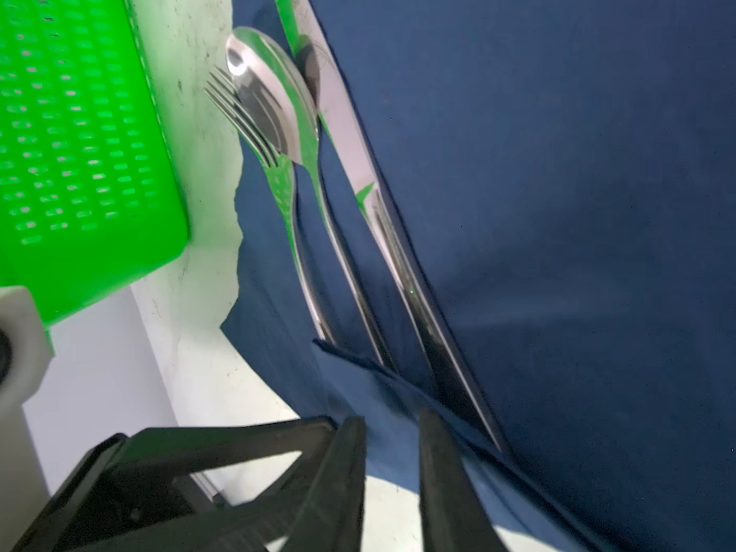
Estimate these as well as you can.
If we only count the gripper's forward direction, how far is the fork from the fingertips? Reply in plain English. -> Roughly 8.0 cm.
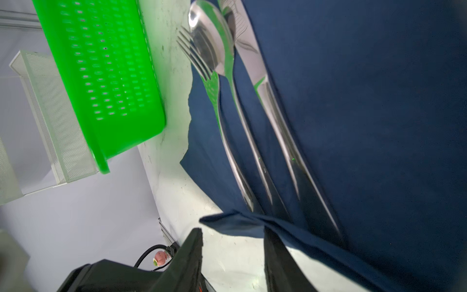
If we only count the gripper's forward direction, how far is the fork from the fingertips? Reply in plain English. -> Roughly 8.2 cm.
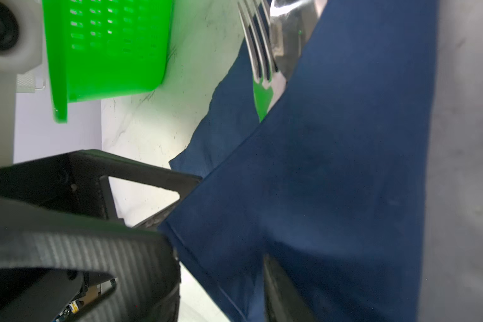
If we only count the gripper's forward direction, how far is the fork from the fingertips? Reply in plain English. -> Roughly 5.8 cm.
